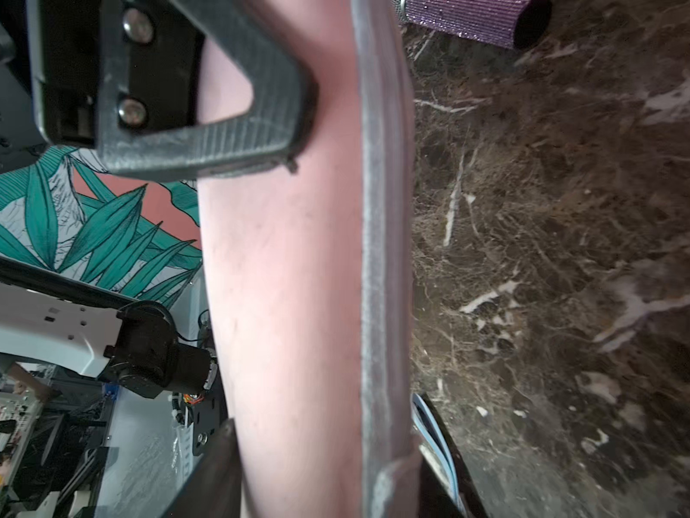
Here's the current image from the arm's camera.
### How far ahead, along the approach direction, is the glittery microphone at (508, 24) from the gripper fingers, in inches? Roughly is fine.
9 in.

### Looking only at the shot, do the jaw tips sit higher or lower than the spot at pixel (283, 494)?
Higher.

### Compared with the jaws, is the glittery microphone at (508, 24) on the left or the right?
Right.

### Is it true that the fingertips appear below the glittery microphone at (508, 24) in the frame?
Yes.

